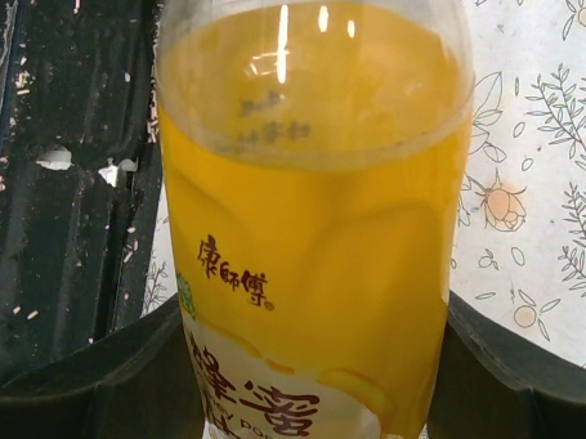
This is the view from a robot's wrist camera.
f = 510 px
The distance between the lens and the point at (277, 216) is 7.0 cm.
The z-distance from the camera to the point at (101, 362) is 8.6 cm.
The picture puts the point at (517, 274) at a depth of 20.9 cm.
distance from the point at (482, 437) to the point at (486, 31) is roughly 18.7 cm
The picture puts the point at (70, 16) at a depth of 25.3 cm.
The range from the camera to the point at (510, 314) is 20.9 cm.
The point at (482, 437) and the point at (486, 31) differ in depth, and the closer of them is the point at (482, 437).
